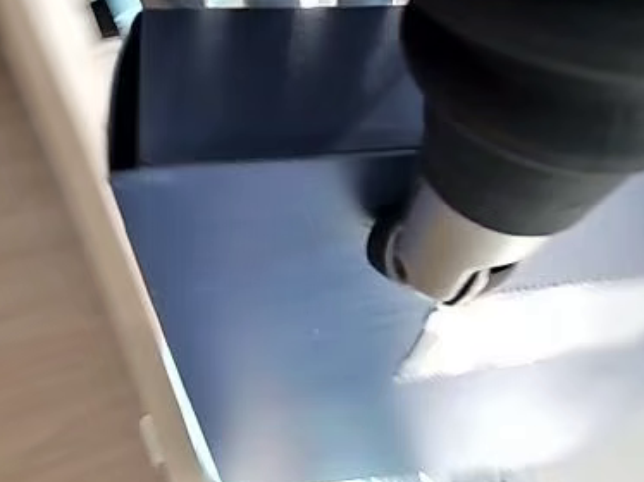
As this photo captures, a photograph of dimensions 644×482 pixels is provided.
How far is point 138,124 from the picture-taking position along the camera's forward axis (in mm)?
102

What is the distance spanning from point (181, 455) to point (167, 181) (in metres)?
0.203

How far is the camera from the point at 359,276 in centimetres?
13.0

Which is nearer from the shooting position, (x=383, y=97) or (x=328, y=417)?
(x=383, y=97)

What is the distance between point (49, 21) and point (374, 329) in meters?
0.218

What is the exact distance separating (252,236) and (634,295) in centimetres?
12.5

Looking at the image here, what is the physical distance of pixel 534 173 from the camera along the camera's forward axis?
0.072 meters

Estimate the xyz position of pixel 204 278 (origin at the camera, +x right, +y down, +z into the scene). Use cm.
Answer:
(-2.7, 0.8, 12.2)

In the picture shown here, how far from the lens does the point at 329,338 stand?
0.153 metres

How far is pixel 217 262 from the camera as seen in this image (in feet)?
0.387

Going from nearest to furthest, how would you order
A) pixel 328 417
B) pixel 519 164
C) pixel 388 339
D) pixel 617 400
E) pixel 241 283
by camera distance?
pixel 519 164, pixel 241 283, pixel 388 339, pixel 328 417, pixel 617 400

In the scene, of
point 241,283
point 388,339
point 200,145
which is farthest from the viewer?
point 388,339

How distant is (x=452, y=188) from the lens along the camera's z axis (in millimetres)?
81

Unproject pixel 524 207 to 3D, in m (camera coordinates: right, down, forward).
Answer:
(0.029, -0.005, 0.078)

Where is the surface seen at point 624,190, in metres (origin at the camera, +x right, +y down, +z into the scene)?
(0.072, -0.012, 0.128)

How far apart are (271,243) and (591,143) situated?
2.72 inches

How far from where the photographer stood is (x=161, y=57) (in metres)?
0.109

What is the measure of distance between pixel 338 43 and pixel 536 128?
0.059 m

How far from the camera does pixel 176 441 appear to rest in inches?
10.35

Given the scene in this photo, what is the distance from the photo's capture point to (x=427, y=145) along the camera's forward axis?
0.081 meters

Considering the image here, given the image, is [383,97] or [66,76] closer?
[383,97]

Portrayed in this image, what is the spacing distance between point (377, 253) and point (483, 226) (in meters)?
0.035

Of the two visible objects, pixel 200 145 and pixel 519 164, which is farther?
pixel 200 145
